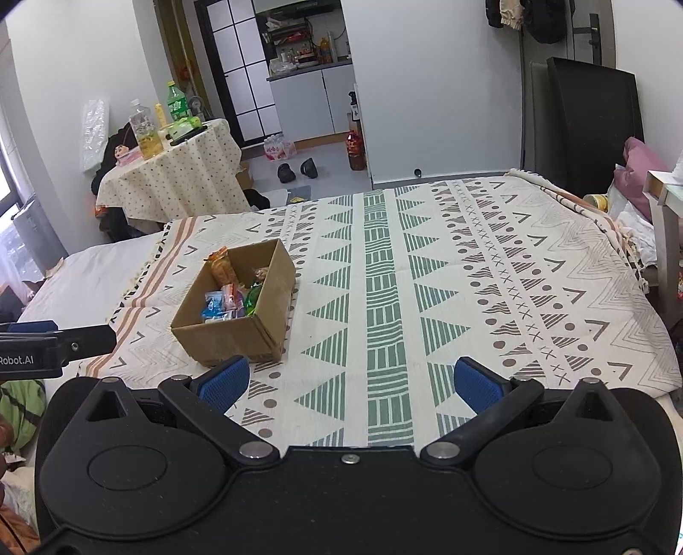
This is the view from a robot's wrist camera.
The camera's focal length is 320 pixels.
**Question:** Which is closest to the camera between point (407, 39) and point (329, 153)?
**Answer:** Point (407, 39).

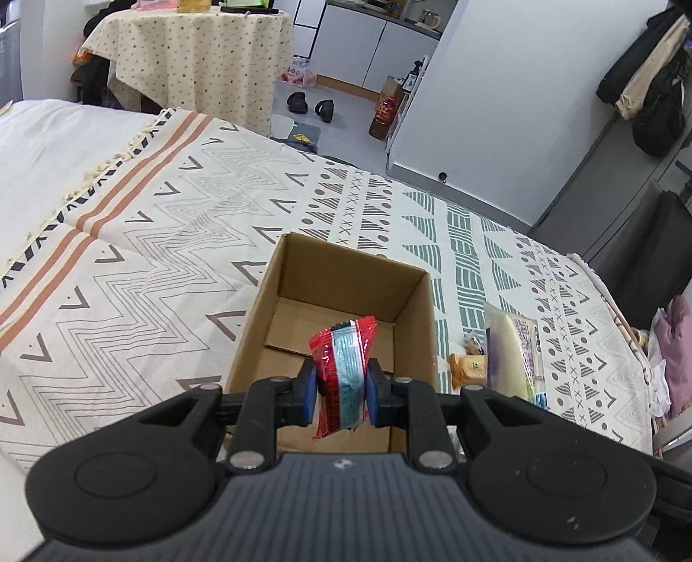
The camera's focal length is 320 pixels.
**Question:** Which is closest to the camera between point (578, 202) and point (483, 203)?
**Answer:** Point (578, 202).

